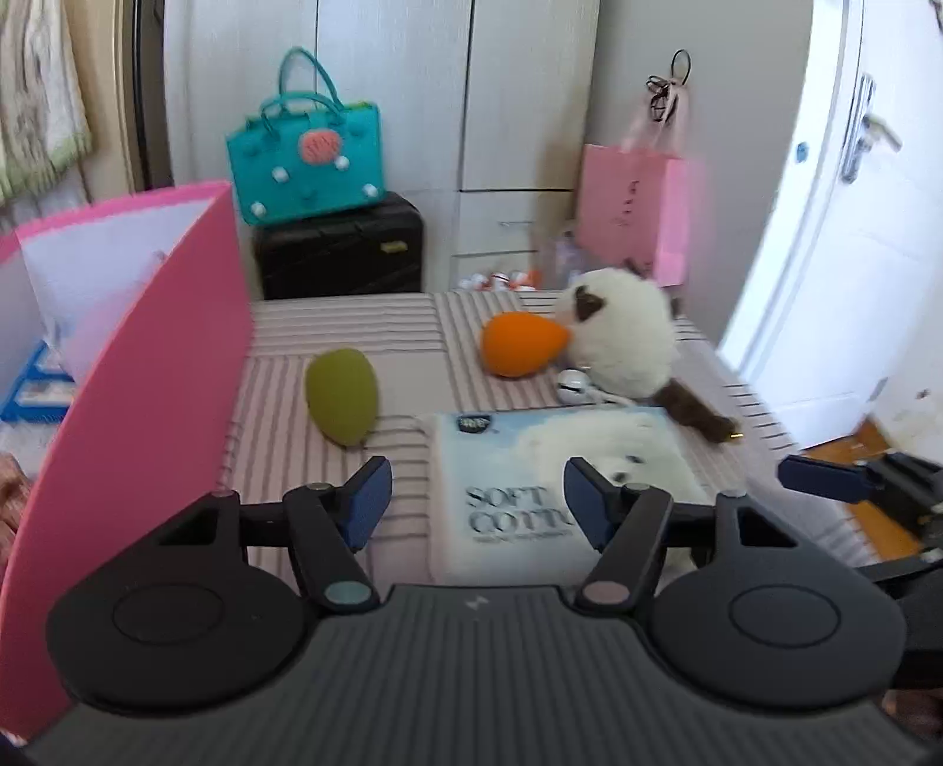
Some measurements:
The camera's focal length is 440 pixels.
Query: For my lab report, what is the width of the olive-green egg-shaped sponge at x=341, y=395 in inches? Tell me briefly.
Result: 1.4 inches wide.
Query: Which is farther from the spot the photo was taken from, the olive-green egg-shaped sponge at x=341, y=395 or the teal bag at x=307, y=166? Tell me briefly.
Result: That would be the teal bag.
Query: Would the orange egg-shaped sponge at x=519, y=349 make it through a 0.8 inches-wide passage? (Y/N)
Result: N
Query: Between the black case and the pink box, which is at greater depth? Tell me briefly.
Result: The black case is farther.
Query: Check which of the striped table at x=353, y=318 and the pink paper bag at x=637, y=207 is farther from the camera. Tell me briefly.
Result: The pink paper bag is the farther one.
